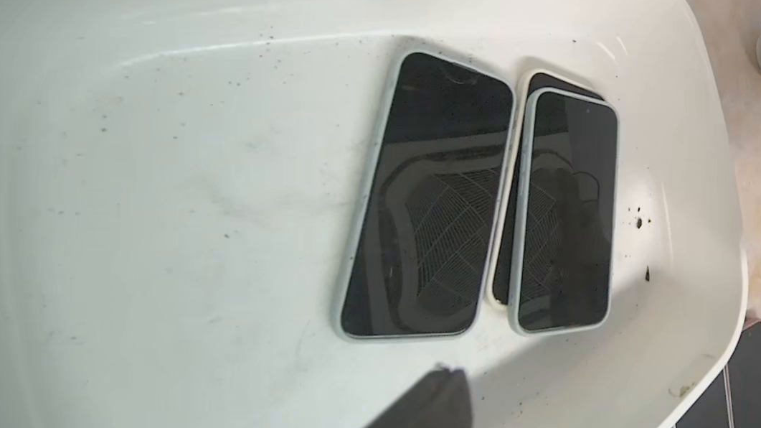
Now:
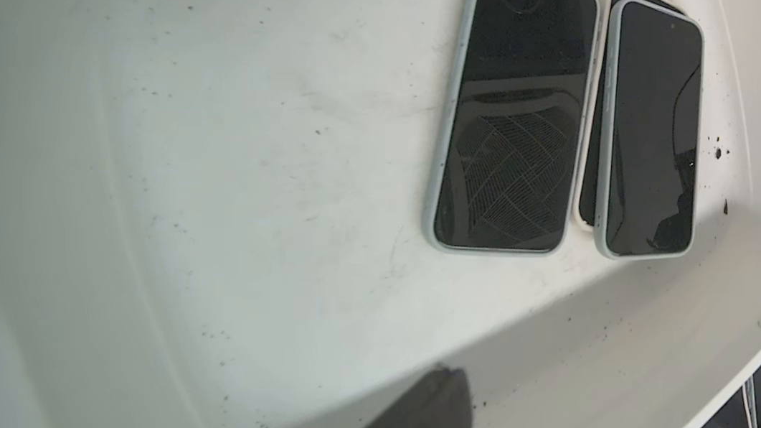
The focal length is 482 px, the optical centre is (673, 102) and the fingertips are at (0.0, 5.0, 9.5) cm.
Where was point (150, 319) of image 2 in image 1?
out of view
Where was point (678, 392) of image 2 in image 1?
out of view
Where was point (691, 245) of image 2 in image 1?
[607, 315]
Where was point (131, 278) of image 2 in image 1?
[18, 396]
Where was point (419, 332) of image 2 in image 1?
[323, 424]
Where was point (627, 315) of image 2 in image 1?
[544, 389]
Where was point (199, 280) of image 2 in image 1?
[91, 391]
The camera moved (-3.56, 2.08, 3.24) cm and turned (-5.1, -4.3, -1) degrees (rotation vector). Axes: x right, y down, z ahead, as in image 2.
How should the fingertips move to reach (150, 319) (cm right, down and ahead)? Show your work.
Same point in image 1: out of view, so can't triangulate
Estimated depth ≈ 15.9 cm
Right of the camera ≈ -17.3 cm
Down from the camera ≈ 6.6 cm
From the fingertips = (right, down, depth) - fingertips = (-17.3, 6.6, 15.9) - (0.0, 5.0, 9.5) = (-17.3, 1.6, 6.4) cm
Between the fingers? no
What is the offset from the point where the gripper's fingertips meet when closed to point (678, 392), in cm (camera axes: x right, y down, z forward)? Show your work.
Same point in image 1: out of view, so can't triangulate
Estimated depth ≈ 25.5 cm
Right of the camera ≈ 0.2 cm
Down from the camera ≈ 14.3 cm
From the fingertips = (right, down, depth) - fingertips = (0.2, 14.3, 25.5) - (0.0, 5.0, 9.5) = (0.2, 9.3, 16.0) cm
Between the fingers? no
